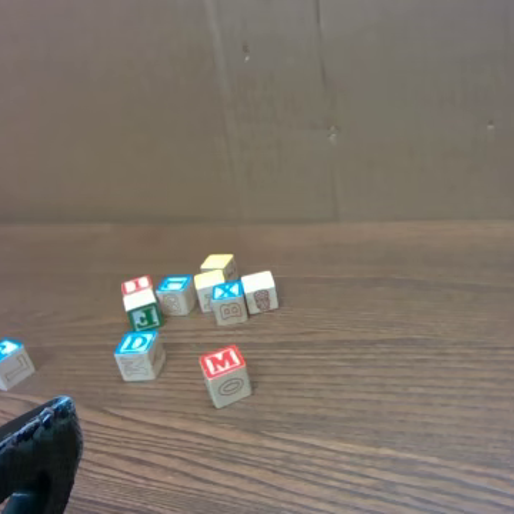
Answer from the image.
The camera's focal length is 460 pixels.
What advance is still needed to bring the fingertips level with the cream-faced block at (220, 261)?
39.0cm ahead.
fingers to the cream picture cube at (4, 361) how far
40.4cm, roughly.
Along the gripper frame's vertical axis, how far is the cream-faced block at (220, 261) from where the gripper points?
The TCP, moving up or down in the end effector's frame to center on the cream-faced block at (220, 261), needs to go 14.8cm down.
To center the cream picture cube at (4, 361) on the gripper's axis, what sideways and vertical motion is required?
Move the gripper 25.9cm to the left and 18.0cm down.
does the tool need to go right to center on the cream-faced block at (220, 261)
No.
